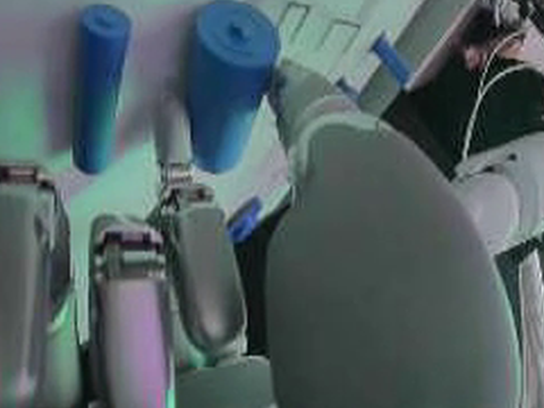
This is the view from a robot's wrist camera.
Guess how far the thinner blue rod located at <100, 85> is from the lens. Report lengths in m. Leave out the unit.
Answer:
0.08
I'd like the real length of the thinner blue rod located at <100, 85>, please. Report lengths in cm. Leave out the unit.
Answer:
5
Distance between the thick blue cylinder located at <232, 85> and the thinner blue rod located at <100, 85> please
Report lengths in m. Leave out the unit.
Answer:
0.04
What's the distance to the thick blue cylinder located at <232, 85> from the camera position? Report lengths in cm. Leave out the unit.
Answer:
11
